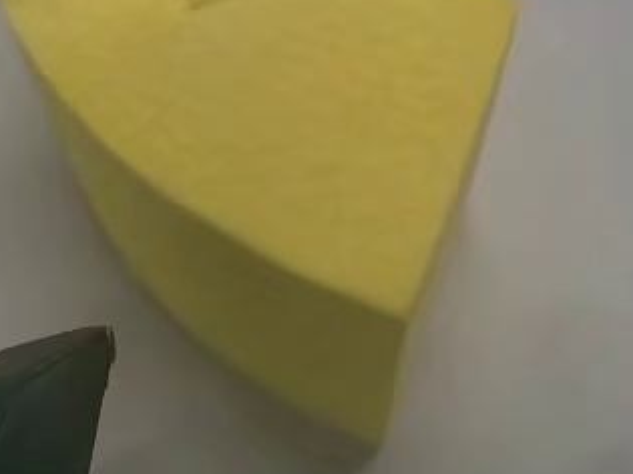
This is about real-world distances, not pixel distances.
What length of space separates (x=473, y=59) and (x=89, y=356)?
53 mm

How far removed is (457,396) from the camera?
0.391ft

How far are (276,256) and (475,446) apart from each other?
0.056 m

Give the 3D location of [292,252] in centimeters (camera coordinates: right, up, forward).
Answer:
(-0.2, -0.2, 7.6)

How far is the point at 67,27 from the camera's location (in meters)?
0.097

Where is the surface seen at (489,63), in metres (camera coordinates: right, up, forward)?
(0.018, 0.018, 0.086)

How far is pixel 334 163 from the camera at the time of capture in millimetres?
81

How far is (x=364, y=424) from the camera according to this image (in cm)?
11.4

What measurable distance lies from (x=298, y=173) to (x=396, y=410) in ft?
0.172

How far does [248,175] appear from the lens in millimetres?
83

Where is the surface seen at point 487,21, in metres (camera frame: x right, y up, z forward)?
(0.019, 0.024, 0.089)

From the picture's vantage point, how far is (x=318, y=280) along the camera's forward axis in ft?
0.245

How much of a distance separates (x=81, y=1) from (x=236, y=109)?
2.7 centimetres

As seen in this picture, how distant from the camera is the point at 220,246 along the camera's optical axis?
82 mm

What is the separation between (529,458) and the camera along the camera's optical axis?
0.112 meters

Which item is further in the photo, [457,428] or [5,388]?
[457,428]

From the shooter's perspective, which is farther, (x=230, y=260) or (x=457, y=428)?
(x=457, y=428)

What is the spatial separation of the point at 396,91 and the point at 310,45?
1.2 cm

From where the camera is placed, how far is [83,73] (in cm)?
9.3
